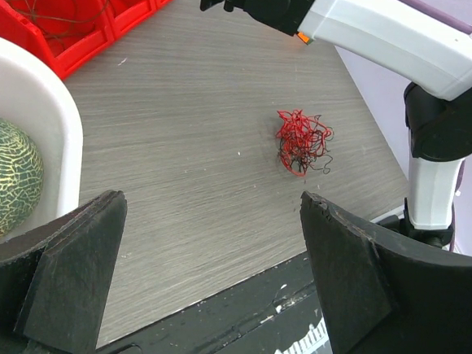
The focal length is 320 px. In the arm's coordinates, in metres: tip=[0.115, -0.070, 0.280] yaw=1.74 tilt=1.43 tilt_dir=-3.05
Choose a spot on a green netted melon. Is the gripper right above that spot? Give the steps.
Green netted melon: at (1, 164)
Spot straight below the gripper: (93, 284)
Error right in the image: about -0.105 m
Error up in the image: about 0.063 m
Image right, in the arm's axes = (cos(yaw), sin(yaw)) = (cos(1.74), sin(1.74)) = (-0.168, 0.986)
Image up, in the arm's axes = (-sin(yaw), cos(yaw)) = (-0.986, -0.168)
Move = error right * image right + error up * image up = -0.105 * (-0.168, 0.986) + 0.063 * (-0.986, -0.168) = (-0.044, -0.114) m
Target = tip + move = (0.115, -0.070) + (-0.044, -0.114) = (0.071, -0.184) m
Distance to move = sqrt((-0.044)^2 + (-0.114)^2) = 0.122 m
Lined up (within 0.02 m)? 0.122 >= 0.02, so no
